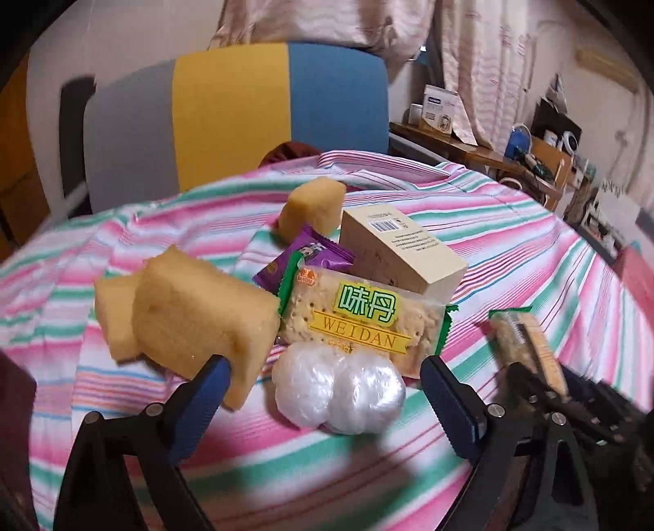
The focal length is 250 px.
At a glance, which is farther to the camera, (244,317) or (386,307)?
(386,307)

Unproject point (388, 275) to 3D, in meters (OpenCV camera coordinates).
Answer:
(0.042, -0.007, 0.165)

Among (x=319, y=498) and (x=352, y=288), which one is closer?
(x=319, y=498)

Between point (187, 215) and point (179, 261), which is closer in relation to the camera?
point (179, 261)

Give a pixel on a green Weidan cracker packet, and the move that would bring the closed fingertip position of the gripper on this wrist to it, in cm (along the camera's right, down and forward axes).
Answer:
(356, 323), offset (1.7, -1.4, 0.4)

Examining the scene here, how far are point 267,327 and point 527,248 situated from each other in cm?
38.1

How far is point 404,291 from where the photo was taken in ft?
0.452

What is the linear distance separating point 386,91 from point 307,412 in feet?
3.288

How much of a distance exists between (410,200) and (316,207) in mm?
205

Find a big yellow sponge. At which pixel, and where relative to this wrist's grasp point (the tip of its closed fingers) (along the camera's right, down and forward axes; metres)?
[196,323], offset (-0.060, -0.017, -0.024)

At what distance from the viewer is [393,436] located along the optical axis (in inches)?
4.60

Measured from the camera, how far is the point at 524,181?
1.150 metres

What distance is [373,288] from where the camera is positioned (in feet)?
0.455

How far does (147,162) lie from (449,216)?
834 mm

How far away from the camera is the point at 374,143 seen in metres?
0.788

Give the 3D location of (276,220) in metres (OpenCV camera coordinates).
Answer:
(-0.046, -0.062, 0.232)

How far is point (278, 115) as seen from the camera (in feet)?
2.097

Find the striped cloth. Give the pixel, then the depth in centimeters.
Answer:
[511,245], 28.6 centimeters

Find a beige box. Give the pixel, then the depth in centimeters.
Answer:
(401, 253), 15.6 centimeters

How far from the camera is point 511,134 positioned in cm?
112.8

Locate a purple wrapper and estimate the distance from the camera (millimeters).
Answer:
[327,257], 176 millimeters

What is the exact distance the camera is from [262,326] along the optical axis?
112 millimetres
